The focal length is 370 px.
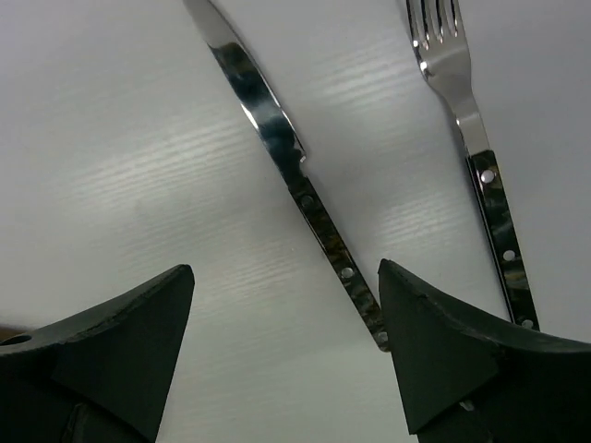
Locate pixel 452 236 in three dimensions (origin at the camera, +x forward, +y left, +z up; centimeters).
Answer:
(20.4, -8.7, -0.7)

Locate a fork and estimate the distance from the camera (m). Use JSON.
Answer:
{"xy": [471, 121], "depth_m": 0.185}

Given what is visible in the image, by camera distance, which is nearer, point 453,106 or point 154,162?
point 453,106

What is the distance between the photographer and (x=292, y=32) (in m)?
0.18

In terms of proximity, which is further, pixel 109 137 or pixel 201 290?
pixel 201 290

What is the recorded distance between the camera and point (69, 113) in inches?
7.96

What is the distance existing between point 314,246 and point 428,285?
0.10 m

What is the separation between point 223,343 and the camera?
0.772ft

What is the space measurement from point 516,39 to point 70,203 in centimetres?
25.8

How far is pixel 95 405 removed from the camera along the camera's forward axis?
77 mm

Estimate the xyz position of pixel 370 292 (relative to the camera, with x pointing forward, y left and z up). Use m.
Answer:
(0.212, -0.043, -0.039)

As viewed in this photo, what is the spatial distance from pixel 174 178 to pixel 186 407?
160mm

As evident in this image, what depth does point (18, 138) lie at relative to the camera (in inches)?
8.21

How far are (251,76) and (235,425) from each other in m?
0.23

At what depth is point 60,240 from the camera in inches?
8.83

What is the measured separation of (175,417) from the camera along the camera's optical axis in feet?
0.84

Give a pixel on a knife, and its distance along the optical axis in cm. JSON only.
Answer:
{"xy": [278, 138], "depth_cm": 19.3}

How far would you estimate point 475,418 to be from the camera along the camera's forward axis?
6.9 cm

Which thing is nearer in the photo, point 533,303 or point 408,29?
point 408,29
